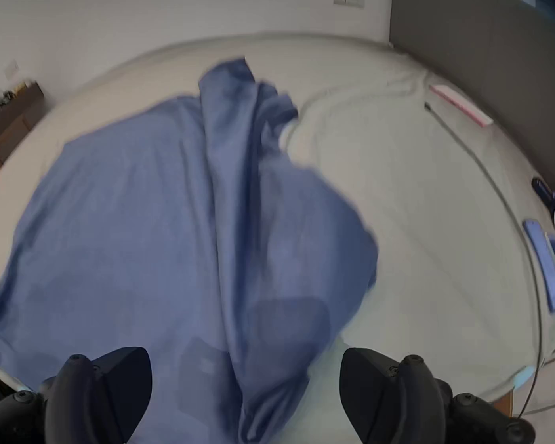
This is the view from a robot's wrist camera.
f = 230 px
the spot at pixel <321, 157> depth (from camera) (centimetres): 29.7
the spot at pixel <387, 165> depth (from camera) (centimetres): 29.3
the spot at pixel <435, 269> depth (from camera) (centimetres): 20.7
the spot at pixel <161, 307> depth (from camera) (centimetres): 19.3
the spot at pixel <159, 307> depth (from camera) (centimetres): 19.3
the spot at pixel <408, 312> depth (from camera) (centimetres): 18.4
